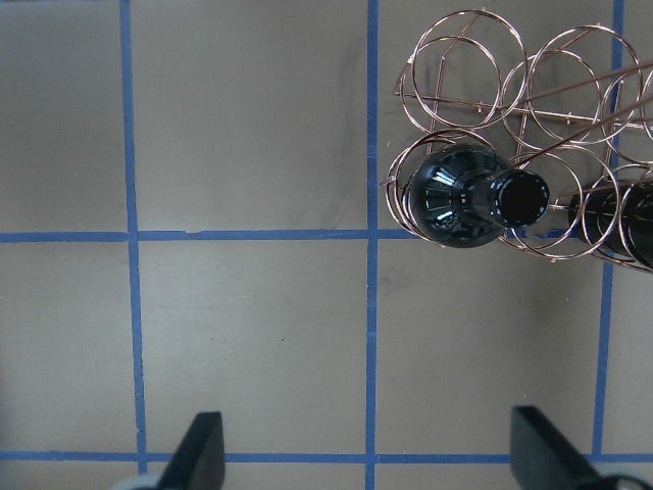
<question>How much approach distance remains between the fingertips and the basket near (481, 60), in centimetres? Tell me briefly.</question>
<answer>Roughly 32.9 centimetres.</answer>
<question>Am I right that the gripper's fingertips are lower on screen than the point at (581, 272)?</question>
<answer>Yes.</answer>
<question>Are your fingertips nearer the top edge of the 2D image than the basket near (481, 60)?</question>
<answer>No.</answer>
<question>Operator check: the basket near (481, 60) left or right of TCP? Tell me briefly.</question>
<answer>Right for the basket near (481, 60).</answer>
